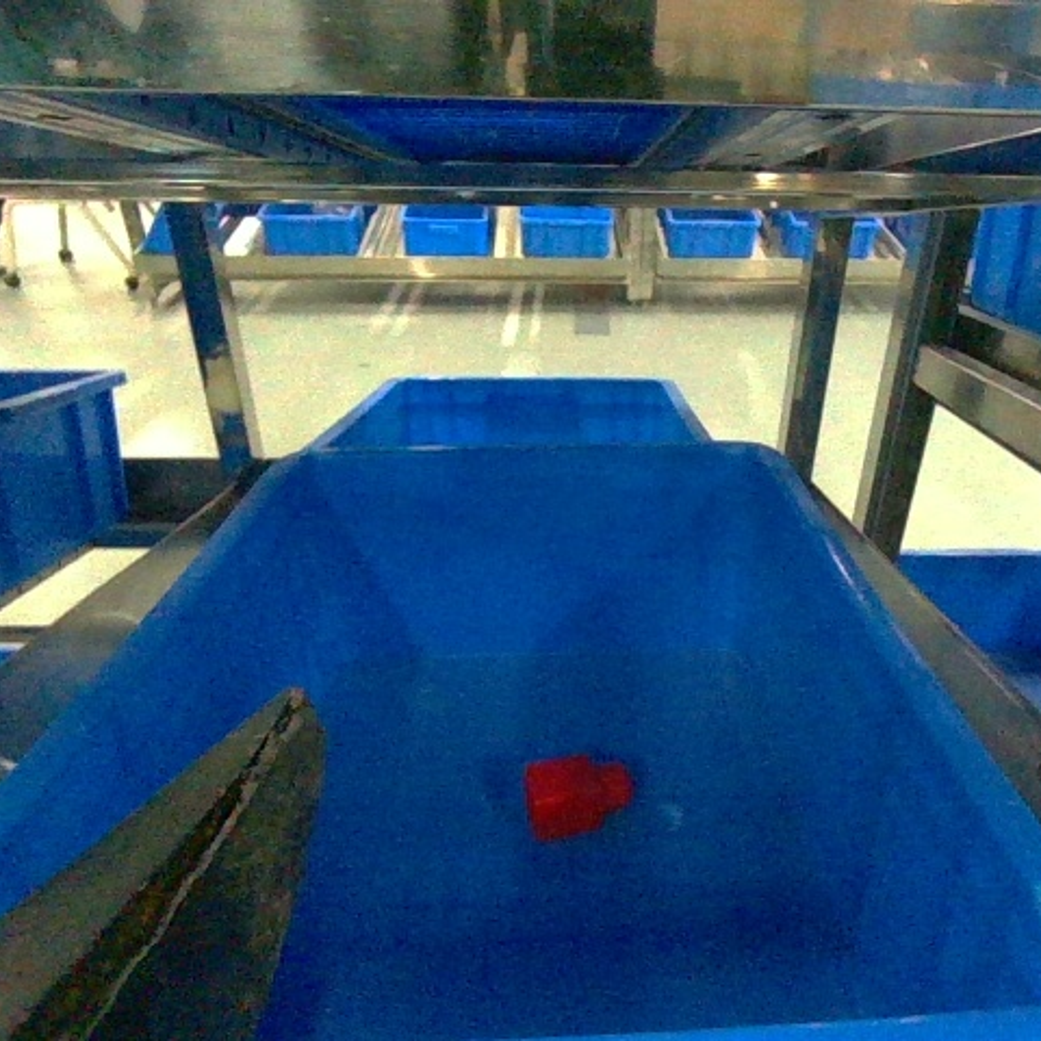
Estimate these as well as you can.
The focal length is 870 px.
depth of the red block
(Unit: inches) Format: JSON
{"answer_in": 19.2}

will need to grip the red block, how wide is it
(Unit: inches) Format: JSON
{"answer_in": 1.7}

